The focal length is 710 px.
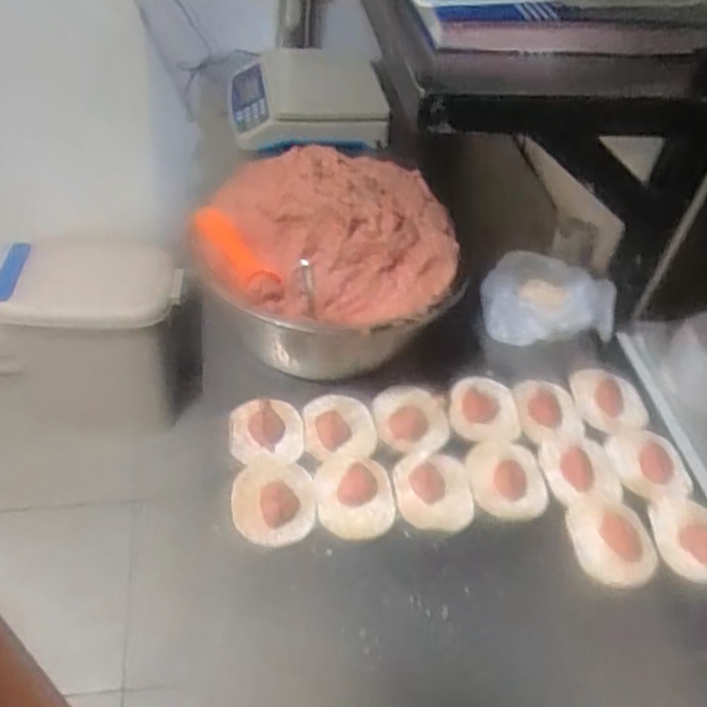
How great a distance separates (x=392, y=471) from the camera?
66.9 centimetres

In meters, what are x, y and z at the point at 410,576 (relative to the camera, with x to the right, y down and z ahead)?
(0.048, 0.190, 0.605)

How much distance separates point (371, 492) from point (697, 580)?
0.301m

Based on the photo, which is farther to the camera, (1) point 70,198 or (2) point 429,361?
(1) point 70,198

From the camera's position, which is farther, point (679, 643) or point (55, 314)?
point (55, 314)

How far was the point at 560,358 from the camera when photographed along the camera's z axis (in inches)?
32.66

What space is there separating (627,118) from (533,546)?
38.4 cm

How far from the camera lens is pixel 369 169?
736mm

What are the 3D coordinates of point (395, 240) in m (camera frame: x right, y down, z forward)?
(0.041, -0.108, 0.681)

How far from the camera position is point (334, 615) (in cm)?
57.3

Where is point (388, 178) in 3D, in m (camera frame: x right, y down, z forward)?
(0.036, -0.183, 0.740)

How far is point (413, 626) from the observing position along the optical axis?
575 millimetres

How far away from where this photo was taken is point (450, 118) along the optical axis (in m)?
0.624

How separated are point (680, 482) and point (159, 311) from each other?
1075mm

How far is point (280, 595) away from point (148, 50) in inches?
41.07

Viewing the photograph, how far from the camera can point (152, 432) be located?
1.589 metres

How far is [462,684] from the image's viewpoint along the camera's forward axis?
54.7 centimetres

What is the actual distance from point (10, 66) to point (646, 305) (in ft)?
4.470

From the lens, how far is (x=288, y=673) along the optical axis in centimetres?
54.2

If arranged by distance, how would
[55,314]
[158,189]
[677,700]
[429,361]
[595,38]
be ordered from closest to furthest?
[677,700], [595,38], [429,361], [158,189], [55,314]

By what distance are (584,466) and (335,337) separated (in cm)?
27.2

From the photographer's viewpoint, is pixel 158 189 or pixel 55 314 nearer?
pixel 158 189

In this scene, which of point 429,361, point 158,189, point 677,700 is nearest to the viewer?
point 677,700
